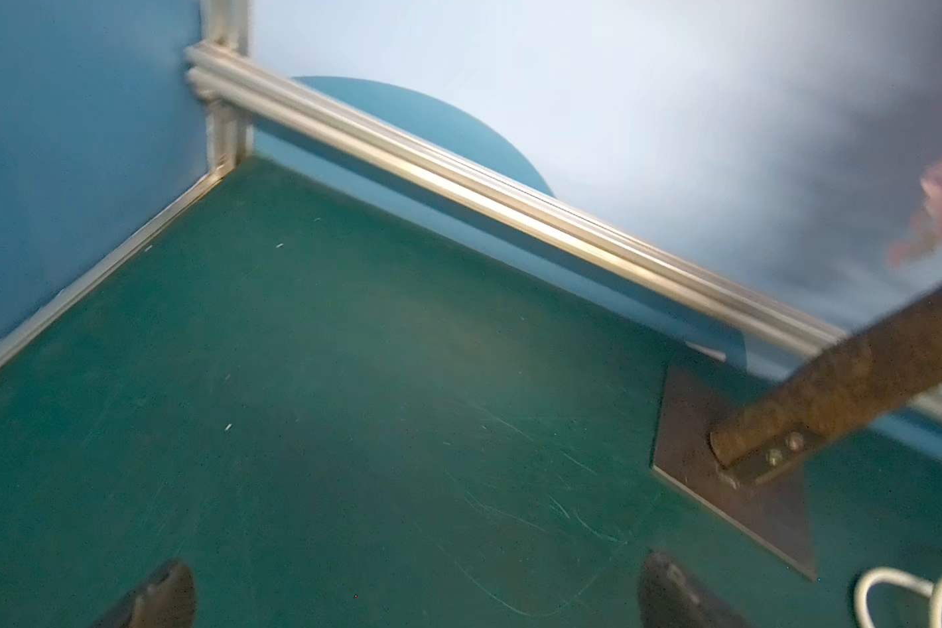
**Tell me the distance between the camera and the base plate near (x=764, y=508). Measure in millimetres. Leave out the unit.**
375

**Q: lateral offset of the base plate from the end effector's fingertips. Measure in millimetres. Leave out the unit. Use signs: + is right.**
296

